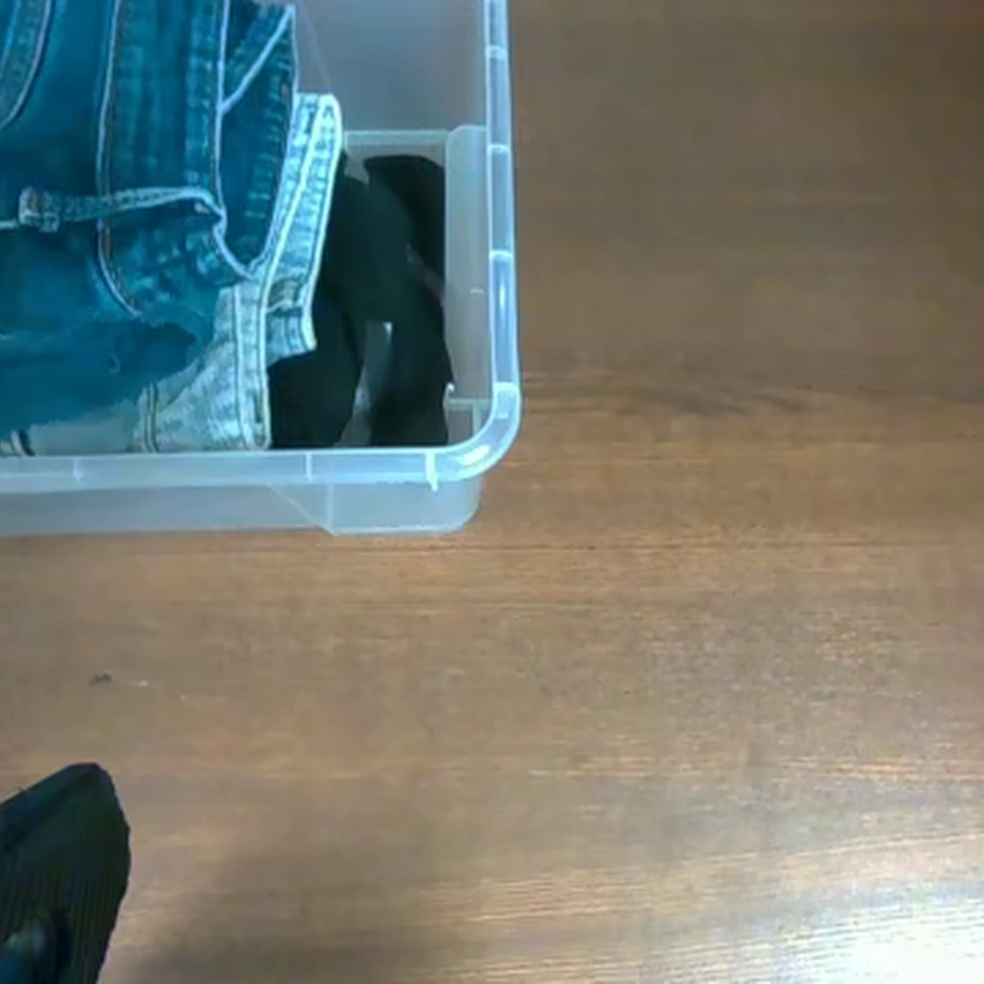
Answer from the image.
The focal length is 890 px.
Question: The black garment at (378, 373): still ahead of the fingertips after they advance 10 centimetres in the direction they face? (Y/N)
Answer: Y.

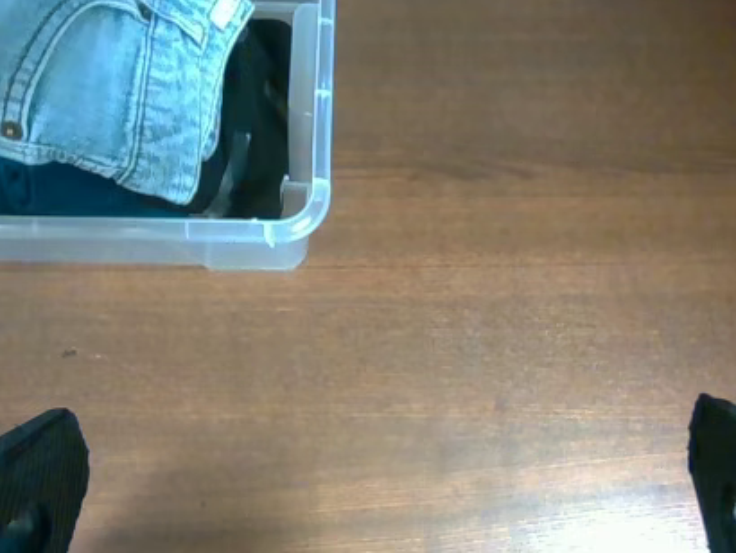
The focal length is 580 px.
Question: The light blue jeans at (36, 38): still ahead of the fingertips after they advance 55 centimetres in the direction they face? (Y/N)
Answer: N.

